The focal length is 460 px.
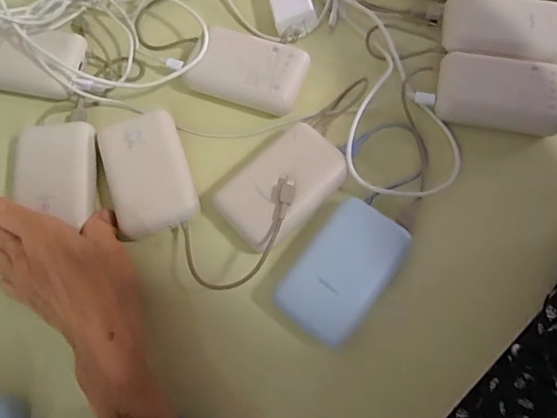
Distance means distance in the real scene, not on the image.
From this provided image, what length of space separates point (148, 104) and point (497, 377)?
35.9cm

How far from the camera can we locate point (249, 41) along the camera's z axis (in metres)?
0.409

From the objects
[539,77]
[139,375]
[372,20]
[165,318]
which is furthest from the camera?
[372,20]

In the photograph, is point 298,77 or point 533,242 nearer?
point 533,242

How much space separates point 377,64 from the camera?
414 millimetres

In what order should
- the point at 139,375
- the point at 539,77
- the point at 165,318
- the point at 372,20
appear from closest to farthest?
the point at 139,375, the point at 165,318, the point at 539,77, the point at 372,20

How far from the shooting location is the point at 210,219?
382 millimetres

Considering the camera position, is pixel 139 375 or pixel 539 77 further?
pixel 539 77

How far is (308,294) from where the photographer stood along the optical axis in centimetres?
32.6

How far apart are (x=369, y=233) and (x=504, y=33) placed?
8.53 inches

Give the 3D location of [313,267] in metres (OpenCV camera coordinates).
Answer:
(0.025, 0.042, 0.334)

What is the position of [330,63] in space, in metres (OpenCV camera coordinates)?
(0.048, -0.134, 0.427)

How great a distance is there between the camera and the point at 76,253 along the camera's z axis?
1.030 ft

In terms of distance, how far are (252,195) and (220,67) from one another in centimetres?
12.3

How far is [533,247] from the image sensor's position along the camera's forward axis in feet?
1.168

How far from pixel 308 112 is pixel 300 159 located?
6.8 centimetres

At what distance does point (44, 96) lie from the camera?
1.400 feet

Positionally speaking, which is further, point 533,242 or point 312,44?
point 312,44

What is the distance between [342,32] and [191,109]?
158 mm

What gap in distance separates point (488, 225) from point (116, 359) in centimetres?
28.9

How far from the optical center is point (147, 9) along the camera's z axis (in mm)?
461

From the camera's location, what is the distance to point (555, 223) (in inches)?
14.21

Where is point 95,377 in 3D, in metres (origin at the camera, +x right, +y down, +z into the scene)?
(-0.112, 0.103, 0.287)
